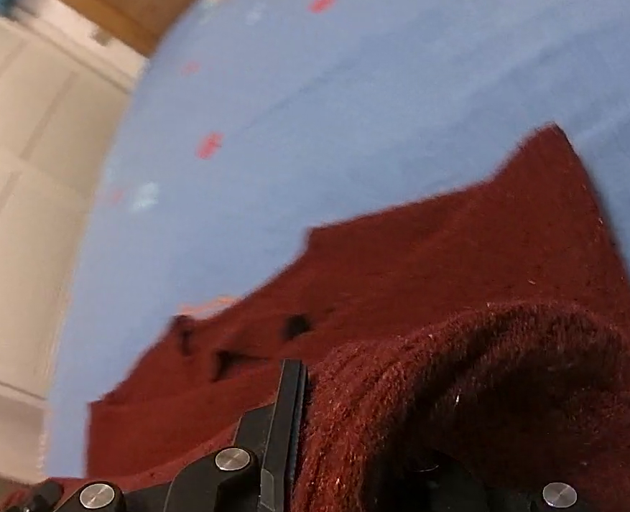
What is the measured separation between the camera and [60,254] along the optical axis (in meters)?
1.29

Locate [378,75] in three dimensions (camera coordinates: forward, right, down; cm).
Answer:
(36.4, 5.5, -15.8)

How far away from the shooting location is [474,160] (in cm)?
25.2

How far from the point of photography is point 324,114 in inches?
15.59

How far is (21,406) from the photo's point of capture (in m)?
1.01

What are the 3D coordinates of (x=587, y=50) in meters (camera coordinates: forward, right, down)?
(0.218, 0.170, -0.129)

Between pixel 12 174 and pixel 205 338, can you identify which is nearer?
pixel 205 338

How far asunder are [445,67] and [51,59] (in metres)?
1.88

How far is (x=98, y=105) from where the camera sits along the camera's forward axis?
5.439 ft

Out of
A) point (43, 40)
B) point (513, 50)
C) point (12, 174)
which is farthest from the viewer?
point (43, 40)

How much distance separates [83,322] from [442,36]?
696 mm

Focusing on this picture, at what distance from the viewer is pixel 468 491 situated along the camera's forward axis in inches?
2.79

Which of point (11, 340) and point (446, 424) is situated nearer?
point (446, 424)

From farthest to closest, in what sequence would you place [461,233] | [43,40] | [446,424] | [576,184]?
1. [43,40]
2. [461,233]
3. [576,184]
4. [446,424]

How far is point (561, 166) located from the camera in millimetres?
187

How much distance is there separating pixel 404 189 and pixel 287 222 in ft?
0.37

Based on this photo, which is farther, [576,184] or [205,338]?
[205,338]

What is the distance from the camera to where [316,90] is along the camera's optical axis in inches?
16.95

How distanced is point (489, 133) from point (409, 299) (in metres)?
0.12

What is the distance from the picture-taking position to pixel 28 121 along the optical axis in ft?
4.43

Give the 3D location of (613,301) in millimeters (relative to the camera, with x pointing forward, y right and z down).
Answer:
(148, 119, 19)

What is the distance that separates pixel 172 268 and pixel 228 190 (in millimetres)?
111

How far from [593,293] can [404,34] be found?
30.5cm
